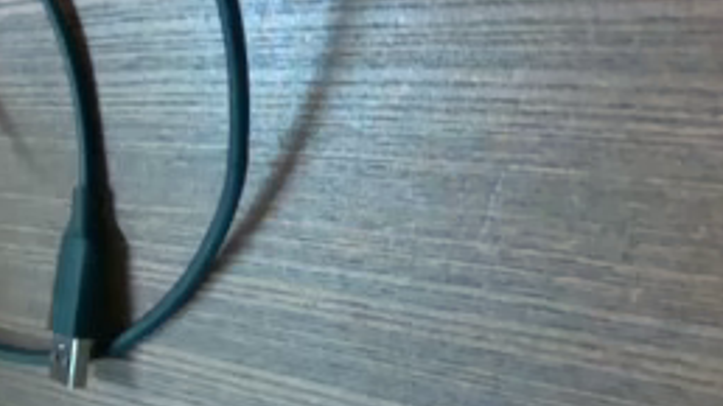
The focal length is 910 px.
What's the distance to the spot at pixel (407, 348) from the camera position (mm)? ~179 mm
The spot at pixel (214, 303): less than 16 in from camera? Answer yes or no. yes
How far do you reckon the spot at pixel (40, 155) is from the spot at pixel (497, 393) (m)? ~0.130 m
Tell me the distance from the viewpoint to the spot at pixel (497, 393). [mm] ~171 mm
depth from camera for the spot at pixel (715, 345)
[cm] ~15.3 cm
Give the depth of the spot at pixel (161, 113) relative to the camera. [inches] ~8.1 in
